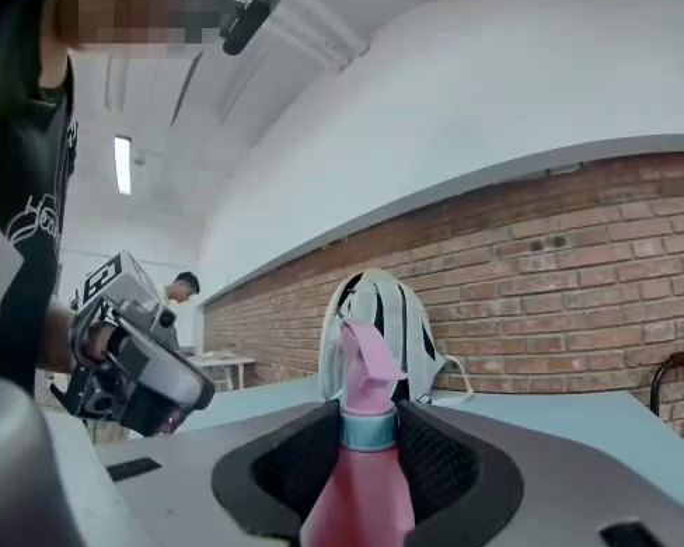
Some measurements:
The surface at <265, 337> appears at a camera distance of 5.2 feet.
In this image, the depth of the teal collar at <370, 428> is roughly 0.3 feet.
Looking through the camera, the surface at <231, 255> is about 6.8 feet away.
Seen from the camera, the surface at <206, 247> lies at a depth of 10.8 feet.
The surface at <269, 173> has a depth from the camera of 5.7 feet.
Comparing how far the surface at <227, 138> and the surface at <502, 201> are from the camera, the nearer is the surface at <502, 201>.
The teal collar at <370, 428> and the surface at <502, 201> are 2.6 feet apart.
The distance from the surface at <209, 282> to the surface at <265, 337> is 5.7 feet.
